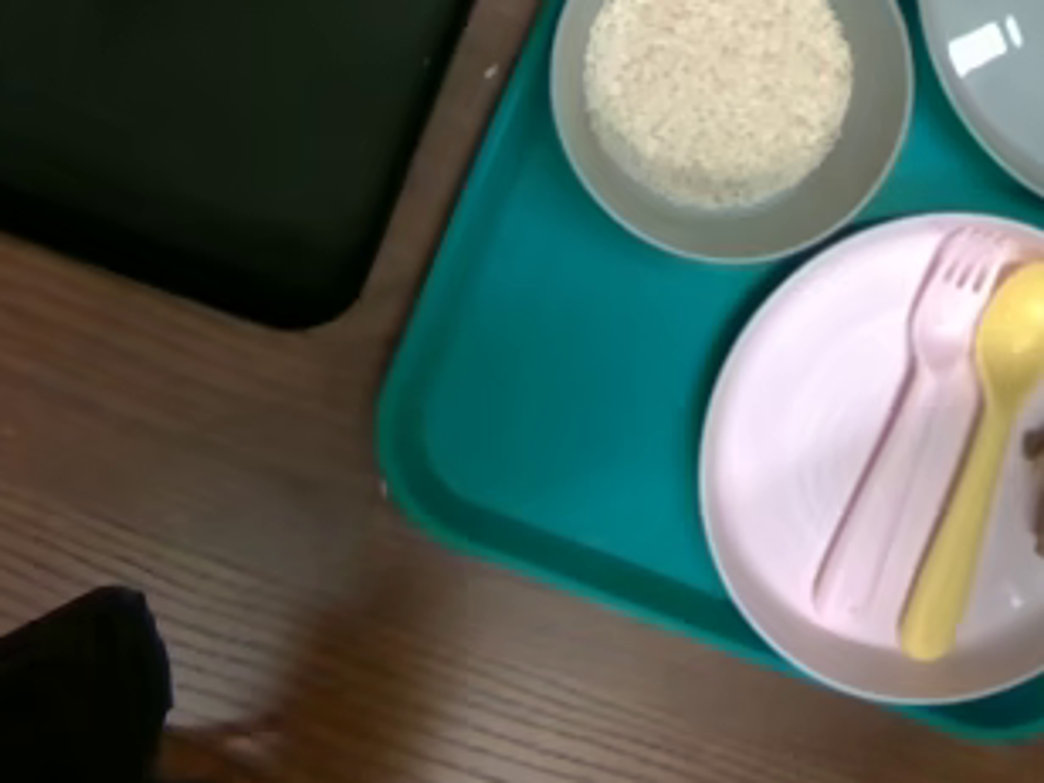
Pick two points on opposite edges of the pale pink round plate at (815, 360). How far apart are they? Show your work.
Real size ≈ 18.7 cm
Opposite edges: (938, 215), (938, 703)
Size in pixels = 703 − 215 = 488 px
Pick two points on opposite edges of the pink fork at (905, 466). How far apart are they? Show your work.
Real size ≈ 15.8 cm
Opposite edges: (851, 620), (989, 234)
Size in pixels = √((989 − 851)² + (620 − 234)²) = 410 px
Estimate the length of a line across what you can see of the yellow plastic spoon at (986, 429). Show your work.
Real size ≈ 16.1 cm
Opposite edges: (911, 657), (1043, 261)
Size in pixels = √((1043 − 911)² + (657 − 261)²) = 417 px
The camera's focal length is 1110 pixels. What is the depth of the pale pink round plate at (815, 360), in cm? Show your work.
Distance = focal length × real size ÷ size in pixels = 1110 × 18.7 ÷ 488 = 42.5 cm
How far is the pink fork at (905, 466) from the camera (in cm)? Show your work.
Distance = focal length × real size ÷ size in pixels = 1110 × 15.8 ÷ 410 = 42.8 cm
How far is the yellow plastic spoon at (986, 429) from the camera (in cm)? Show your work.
Distance = focal length × real size ÷ size in pixels = 1110 × 16.1 ÷ 417 = 42.9 cm
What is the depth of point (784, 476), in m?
0.418
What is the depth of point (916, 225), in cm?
40.1
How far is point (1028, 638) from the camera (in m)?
0.431
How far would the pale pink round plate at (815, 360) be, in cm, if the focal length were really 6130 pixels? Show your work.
Distance = focal length × real size ÷ size in pixels = 6130 × 18.7 ÷ 488 = 234.9 cm
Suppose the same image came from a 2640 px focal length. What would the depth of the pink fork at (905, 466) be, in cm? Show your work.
Distance = focal length × real size ÷ size in pixels = 2640 × 15.8 ÷ 410 = 101.7 cm
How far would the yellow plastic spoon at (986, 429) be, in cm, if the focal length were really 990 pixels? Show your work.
Distance = focal length × real size ÷ size in pixels = 990 × 16.1 ÷ 417 = 38.2 cm
